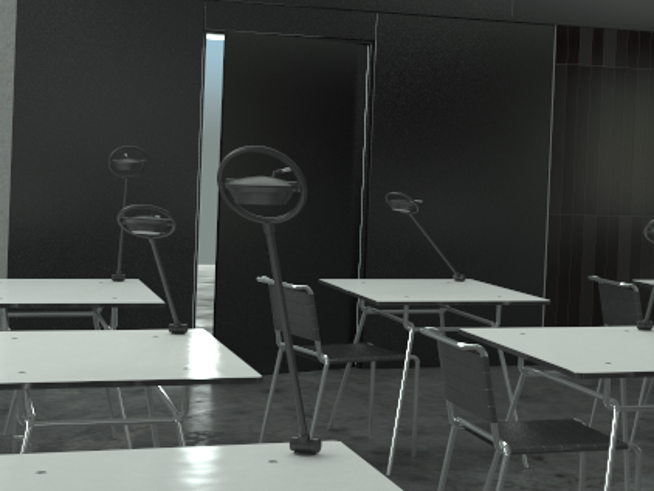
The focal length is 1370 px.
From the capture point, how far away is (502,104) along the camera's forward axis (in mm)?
7758

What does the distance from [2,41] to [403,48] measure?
2126 mm

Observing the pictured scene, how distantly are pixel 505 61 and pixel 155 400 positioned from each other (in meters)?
2.77

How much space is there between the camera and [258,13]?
7.38 metres

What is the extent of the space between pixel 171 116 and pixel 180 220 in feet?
1.79

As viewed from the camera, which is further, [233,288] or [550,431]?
[233,288]

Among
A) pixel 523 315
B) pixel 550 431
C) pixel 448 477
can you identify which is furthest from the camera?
pixel 523 315

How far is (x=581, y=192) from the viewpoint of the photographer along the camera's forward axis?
311 inches

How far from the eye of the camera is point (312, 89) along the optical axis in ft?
24.4

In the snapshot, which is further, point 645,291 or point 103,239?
point 645,291

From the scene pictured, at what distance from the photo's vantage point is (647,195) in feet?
26.3

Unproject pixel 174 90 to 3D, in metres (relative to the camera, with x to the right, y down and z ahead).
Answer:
(-0.79, -0.81, 7.30)

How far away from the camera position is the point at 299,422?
245 cm

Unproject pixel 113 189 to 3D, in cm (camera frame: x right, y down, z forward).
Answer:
(-109, -29, 726)

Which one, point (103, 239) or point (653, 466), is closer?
point (653, 466)

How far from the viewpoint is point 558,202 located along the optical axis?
7.87 metres

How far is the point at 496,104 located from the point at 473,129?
0.66 ft

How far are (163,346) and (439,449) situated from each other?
2099 mm

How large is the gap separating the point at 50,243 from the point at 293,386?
16.3 ft

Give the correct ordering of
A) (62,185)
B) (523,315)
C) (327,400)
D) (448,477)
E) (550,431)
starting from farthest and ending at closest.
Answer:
(523,315), (62,185), (327,400), (448,477), (550,431)

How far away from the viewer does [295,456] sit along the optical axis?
97.1 inches

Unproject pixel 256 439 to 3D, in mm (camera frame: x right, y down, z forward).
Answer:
(-285, 798, 5790)

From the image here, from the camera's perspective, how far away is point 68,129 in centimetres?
718
